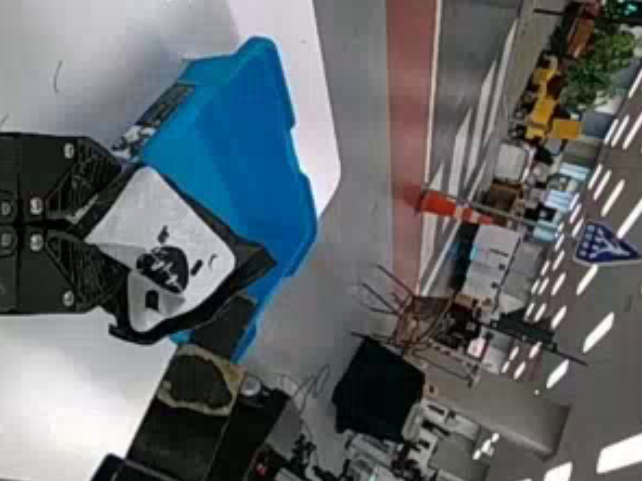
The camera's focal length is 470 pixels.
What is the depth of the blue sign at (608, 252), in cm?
417.6
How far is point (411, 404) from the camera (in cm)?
420.5
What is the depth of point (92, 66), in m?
0.347
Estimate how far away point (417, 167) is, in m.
4.293
